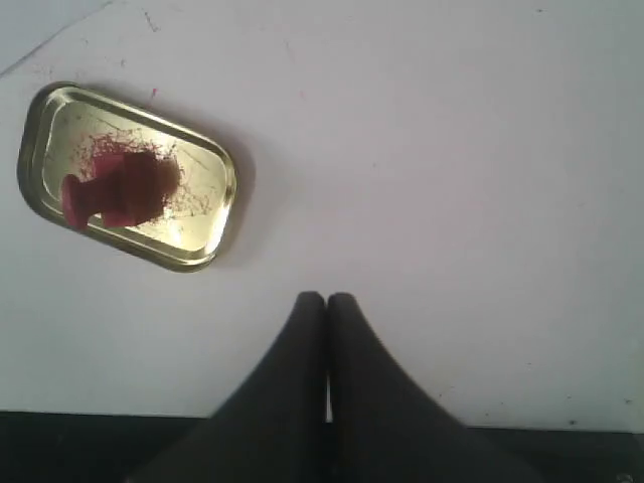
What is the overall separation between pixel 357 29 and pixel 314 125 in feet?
0.177

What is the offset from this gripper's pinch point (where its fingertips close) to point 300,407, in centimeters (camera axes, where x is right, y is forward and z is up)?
(-0.5, -4.6, 0.6)

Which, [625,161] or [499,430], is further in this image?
[499,430]

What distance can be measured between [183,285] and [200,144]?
3.41 inches

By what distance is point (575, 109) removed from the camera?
0.807ft

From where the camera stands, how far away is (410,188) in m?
0.267

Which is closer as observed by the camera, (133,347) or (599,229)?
(599,229)

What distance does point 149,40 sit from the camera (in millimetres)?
284

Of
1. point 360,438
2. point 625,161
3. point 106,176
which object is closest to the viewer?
point 360,438

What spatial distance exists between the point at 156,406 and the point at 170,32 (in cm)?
22.8

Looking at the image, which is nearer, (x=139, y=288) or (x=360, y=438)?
(x=360, y=438)

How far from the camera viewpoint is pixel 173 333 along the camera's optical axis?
1.015 ft

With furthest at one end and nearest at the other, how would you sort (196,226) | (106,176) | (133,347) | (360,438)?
(133,347)
(196,226)
(106,176)
(360,438)

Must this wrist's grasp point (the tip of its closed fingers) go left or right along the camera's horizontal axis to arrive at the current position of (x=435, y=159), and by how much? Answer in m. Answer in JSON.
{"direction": "right", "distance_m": 0.059}

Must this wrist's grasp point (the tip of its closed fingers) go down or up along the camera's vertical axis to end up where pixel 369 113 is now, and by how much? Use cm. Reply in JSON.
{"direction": "up", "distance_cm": 9.1}

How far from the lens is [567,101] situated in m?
0.246

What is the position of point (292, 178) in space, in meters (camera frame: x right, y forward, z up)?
(-0.016, 0.278, 0.024)

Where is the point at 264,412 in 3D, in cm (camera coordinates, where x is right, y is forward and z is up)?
(-0.8, 7.2, -2.8)

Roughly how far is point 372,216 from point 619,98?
0.434 feet

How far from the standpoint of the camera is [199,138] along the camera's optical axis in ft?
0.919

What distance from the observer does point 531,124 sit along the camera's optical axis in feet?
0.823

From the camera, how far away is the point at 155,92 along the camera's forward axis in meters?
0.287

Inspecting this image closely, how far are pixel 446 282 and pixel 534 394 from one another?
0.077 meters

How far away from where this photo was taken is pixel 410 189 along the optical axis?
0.267 meters

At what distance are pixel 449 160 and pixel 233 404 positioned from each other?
0.211 m

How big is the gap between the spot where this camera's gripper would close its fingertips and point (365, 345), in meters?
0.031

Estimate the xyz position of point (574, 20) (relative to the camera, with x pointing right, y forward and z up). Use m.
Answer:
(0.121, 0.241, 0.096)
